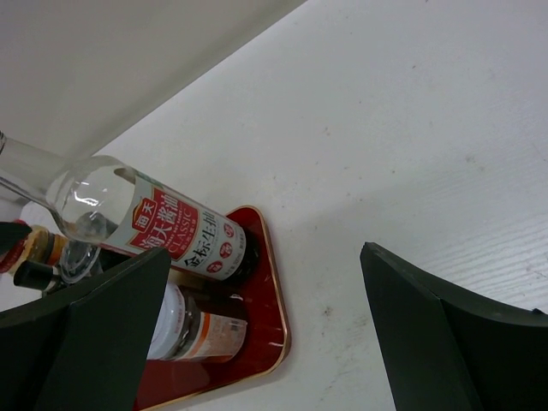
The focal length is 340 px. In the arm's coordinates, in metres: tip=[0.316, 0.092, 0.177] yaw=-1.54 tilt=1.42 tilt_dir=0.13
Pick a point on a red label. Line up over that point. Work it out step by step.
Red label: pixel (164, 220)
Where the gripper would land: (382, 315)
Error right in the image ≈ -0.110 m
Error up in the image ≈ 0.061 m
Image right, in the arm's axes = (cos(yaw), sin(yaw)) = (cos(-1.54), sin(-1.54)) = (0.031, -1.000)
Image up, in the arm's axes = (-sin(yaw), cos(yaw)) = (1.000, 0.031)
Move = error right · image right + error up · image up = -0.110 · (0.031, -1.000) + 0.061 · (1.000, 0.031) = (0.058, 0.112) m
Goal = tip + move = (0.316, 0.092) + (0.058, 0.112) = (0.374, 0.204) m
Length of the move = √(0.058² + 0.112²) = 0.126 m
Lined up to begin with (within 0.02 m)? 0.126 ≥ 0.02, so no
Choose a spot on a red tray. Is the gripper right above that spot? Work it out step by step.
Red tray: pixel (168, 383)
Where the gripper would land: (382, 315)
Error right in the image ≈ -0.231 m
Error up in the image ≈ -0.040 m
Image right, in the arm's axes = (cos(yaw), sin(yaw)) = (cos(-1.54), sin(-1.54)) = (0.031, -1.000)
Image up, in the arm's axes = (-sin(yaw), cos(yaw)) = (1.000, 0.031)
Move = error right · image right + error up · image up = -0.231 · (0.031, -1.000) + (-0.040) · (1.000, 0.031) = (-0.047, 0.230) m
Goal = tip + move = (0.316, 0.092) + (-0.047, 0.230) = (0.269, 0.322) m
Length of the move = √((-0.047)² + 0.230²) = 0.235 m
Lined up (within 0.02 m)? 0.235 ≥ 0.02, so no
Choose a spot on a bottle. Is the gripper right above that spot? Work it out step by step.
Bottle: pixel (104, 203)
Where the gripper would land: (382, 315)
Error right in the image ≈ -0.120 m
Error up in the image ≈ 0.059 m
Image right, in the arm's axes = (cos(yaw), sin(yaw)) = (cos(-1.54), sin(-1.54)) = (0.031, -1.000)
Image up, in the arm's axes = (-sin(yaw), cos(yaw)) = (1.000, 0.031)
Move = error right · image right + error up · image up = -0.120 · (0.031, -1.000) + 0.059 · (1.000, 0.031) = (0.055, 0.122) m
Goal = tip + move = (0.316, 0.092) + (0.055, 0.122) = (0.371, 0.214) m
Length of the move = √(0.055² + 0.122²) = 0.134 m
Lined up (within 0.02 m)? 0.134 ≥ 0.02, so no
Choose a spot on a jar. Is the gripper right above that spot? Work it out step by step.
Jar: pixel (200, 327)
Where the gripper would land: (382, 315)
Error right in the image ≈ -0.124 m
Error up in the image ≈ -0.005 m
Image right, in the arm's axes = (cos(yaw), sin(yaw)) = (cos(-1.54), sin(-1.54)) = (0.031, -1.000)
Image up, in the arm's axes = (-sin(yaw), cos(yaw)) = (1.000, 0.031)
Move = error right · image right + error up · image up = -0.124 · (0.031, -1.000) + (-0.005) · (1.000, 0.031) = (-0.009, 0.124) m
Goal = tip + move = (0.316, 0.092) + (-0.009, 0.124) = (0.307, 0.216) m
Length of the move = √((-0.009)² + 0.124²) = 0.124 m
Lined up (within 0.02 m)? 0.124 ≥ 0.02, so no
